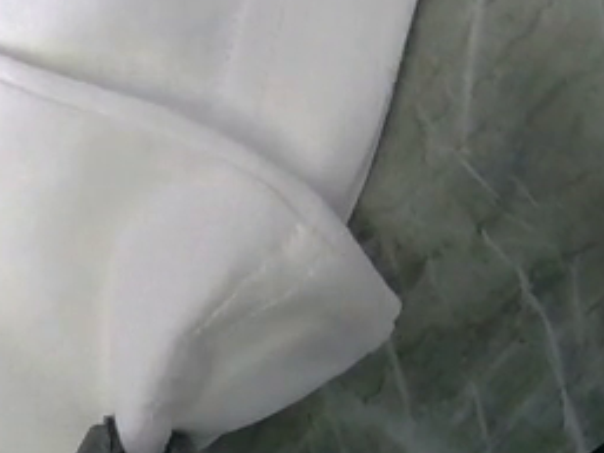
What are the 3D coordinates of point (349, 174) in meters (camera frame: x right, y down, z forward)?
(0.007, -0.008, 0.148)

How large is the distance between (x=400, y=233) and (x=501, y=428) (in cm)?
3.6

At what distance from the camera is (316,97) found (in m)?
0.147

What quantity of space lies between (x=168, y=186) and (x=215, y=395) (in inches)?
1.32

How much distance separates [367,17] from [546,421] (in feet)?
0.232

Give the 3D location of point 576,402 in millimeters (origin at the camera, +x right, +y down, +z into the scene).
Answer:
(45, 29, 154)

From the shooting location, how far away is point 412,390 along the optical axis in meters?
0.152

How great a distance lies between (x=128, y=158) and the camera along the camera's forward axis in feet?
0.470

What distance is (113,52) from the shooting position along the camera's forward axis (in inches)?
5.67

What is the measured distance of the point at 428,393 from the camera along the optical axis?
0.499 ft

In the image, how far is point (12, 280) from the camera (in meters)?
0.142

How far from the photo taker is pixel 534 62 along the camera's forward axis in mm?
150

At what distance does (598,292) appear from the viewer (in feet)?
0.502

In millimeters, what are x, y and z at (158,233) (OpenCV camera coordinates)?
(-22, 1, 143)

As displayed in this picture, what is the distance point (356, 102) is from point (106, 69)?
0.039 metres

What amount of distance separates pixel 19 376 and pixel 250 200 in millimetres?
46

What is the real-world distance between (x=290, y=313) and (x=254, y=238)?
13mm

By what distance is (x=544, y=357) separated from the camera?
15.3 centimetres
